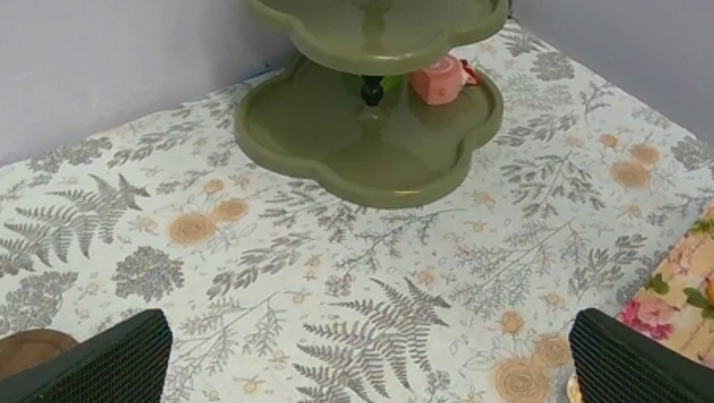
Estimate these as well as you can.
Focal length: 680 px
Q: closest to cam between the point at [176, 283] and the point at [119, 384]?
A: the point at [119, 384]
Q: Quick one: the point at [602, 185] nearer the lens than the point at [466, 73]?
A: yep
Q: Please tell me the depth of the point at [157, 356] as seen from the camera.
A: 13.8 centimetres
Q: What's the depth to the point at [494, 155]?
A: 69.0 centimetres
Q: Would you say the point at [461, 154] lies more than 100 centimetres from where the camera is?
A: nope
